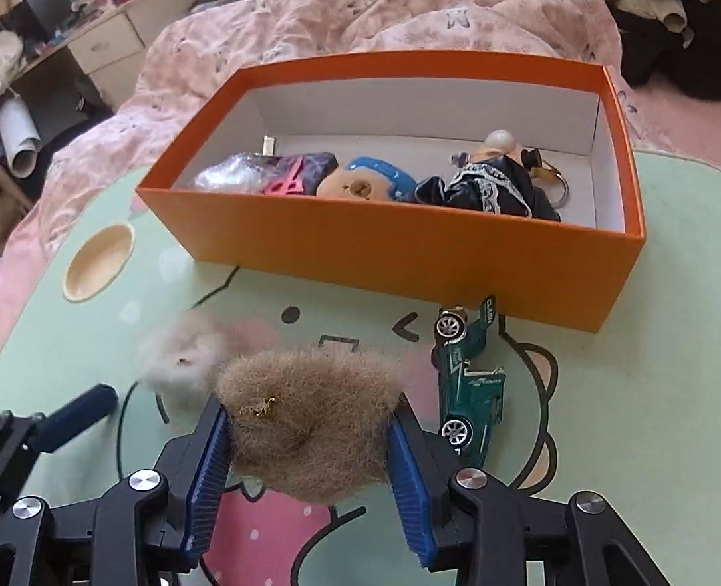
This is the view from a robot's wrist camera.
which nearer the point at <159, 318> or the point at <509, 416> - the point at <509, 416>
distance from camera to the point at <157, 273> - 25.2 cm
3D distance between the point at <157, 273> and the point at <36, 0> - 202.0 cm
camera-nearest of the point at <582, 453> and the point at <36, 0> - the point at <582, 453>
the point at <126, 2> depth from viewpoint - 96.1 cm
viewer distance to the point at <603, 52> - 60.9 cm
